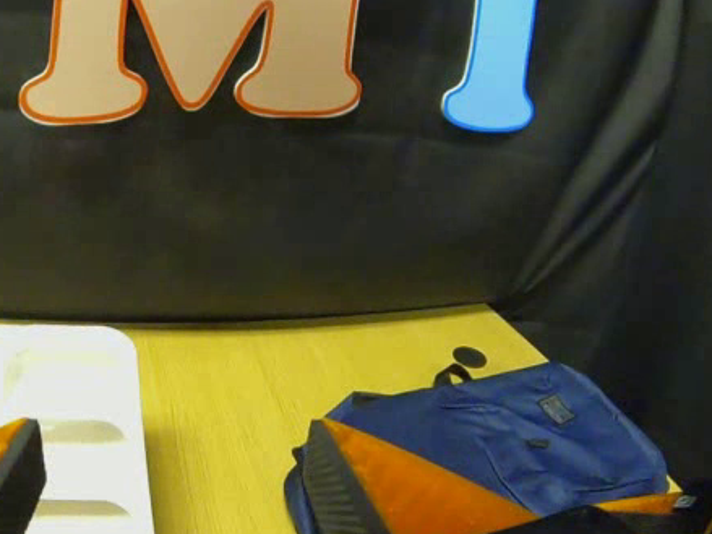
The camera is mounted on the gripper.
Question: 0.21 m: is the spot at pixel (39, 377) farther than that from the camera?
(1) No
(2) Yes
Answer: (2)

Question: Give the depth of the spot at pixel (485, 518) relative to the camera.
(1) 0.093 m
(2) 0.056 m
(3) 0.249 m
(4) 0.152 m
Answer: (1)

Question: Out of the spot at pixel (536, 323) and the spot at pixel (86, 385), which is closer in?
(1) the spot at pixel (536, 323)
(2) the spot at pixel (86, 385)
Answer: (2)

